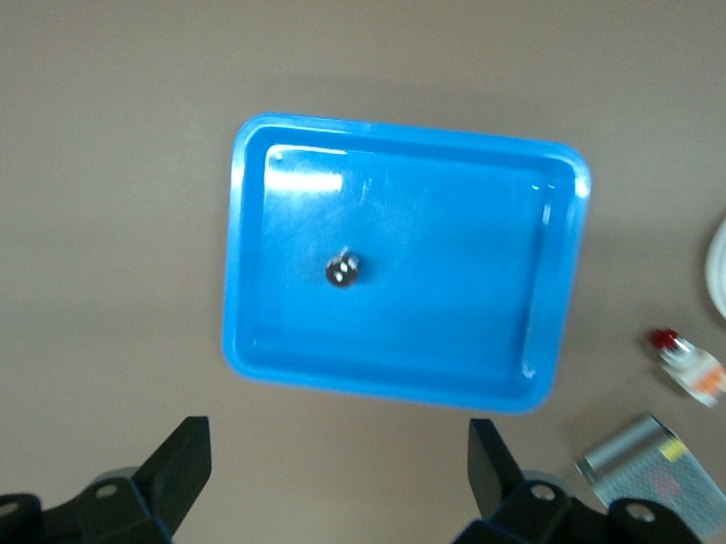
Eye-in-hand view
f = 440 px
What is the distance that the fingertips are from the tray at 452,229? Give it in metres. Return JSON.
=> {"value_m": 0.315}
